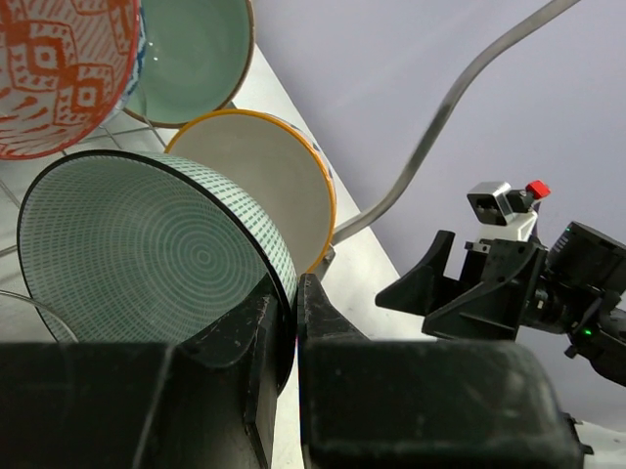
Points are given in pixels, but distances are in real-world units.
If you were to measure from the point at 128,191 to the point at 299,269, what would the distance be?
0.375 ft

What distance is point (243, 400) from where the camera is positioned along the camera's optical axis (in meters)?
0.059

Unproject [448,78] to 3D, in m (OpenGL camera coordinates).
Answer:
(0.236, 0.264, -0.630)

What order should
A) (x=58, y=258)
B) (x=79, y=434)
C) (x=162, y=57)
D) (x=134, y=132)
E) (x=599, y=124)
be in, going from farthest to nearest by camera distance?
1. (x=599, y=124)
2. (x=134, y=132)
3. (x=162, y=57)
4. (x=58, y=258)
5. (x=79, y=434)

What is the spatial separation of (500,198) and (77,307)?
0.367 metres

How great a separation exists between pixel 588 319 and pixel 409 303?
6.85 inches

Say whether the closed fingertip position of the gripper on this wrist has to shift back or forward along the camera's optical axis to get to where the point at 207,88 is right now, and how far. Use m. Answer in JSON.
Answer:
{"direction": "forward", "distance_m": 0.121}

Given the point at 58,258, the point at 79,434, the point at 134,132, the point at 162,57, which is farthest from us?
the point at 134,132

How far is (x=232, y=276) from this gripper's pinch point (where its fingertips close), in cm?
2.7

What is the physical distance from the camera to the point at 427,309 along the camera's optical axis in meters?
0.427

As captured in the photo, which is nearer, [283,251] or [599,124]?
[283,251]

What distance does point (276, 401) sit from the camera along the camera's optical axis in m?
0.109

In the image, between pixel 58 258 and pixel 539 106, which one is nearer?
pixel 58 258

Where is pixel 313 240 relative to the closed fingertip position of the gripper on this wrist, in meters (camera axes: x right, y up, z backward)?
(0.010, 0.015, -0.078)

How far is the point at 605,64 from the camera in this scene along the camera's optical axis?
0.553 m

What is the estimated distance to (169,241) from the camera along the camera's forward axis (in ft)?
0.540

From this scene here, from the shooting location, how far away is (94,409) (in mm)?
31

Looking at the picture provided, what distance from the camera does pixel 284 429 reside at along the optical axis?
0.298 metres

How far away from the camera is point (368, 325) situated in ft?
1.647

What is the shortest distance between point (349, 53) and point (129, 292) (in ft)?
2.080

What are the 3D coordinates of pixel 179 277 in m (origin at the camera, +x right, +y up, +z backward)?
(-0.056, -0.018, -0.171)

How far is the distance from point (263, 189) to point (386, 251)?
1.799 ft

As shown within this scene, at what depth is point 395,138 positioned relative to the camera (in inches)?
26.95

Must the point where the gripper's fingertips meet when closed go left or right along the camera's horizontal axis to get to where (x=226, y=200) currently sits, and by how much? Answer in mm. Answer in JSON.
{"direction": "left", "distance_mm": 19}

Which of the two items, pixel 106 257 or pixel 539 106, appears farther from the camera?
pixel 539 106

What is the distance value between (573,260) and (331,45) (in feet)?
1.729

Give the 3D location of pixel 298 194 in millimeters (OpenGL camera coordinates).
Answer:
(-4, 25, -223)
